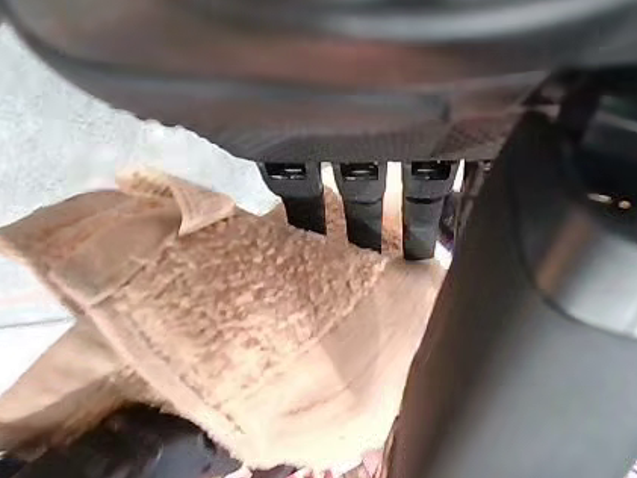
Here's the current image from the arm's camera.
[INFO] depth at the surface at (x=391, y=298) (mm): 145
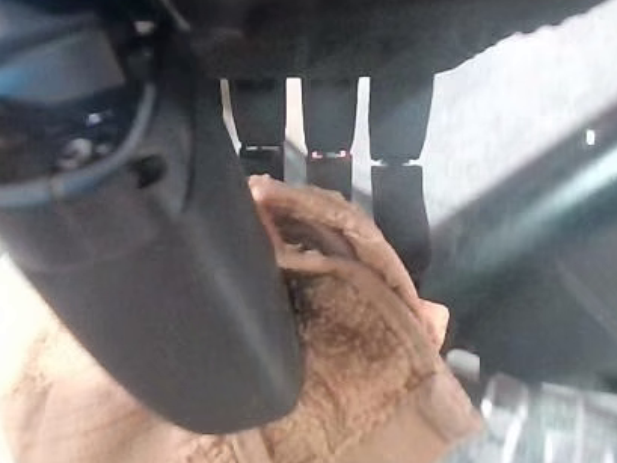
[INFO] depth at the surface at (x=551, y=195) (mm): 155
